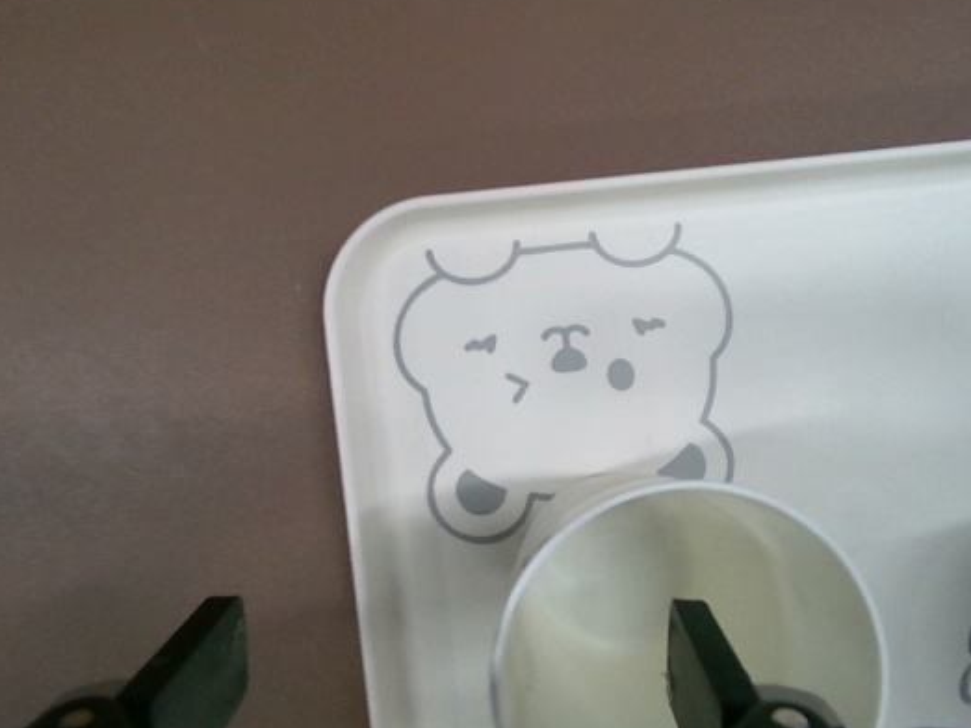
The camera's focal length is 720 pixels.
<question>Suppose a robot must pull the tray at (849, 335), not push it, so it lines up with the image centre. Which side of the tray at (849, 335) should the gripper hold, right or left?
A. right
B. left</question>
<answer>B</answer>
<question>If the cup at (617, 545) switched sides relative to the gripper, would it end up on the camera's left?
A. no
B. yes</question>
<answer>B</answer>
